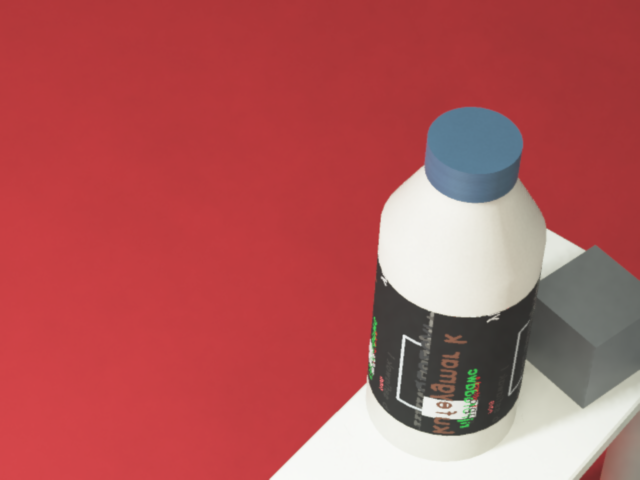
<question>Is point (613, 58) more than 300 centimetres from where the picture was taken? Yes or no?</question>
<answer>No.</answer>
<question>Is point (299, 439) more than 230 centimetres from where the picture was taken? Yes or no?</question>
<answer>No.</answer>
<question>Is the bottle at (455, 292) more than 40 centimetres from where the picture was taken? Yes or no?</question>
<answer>Yes.</answer>
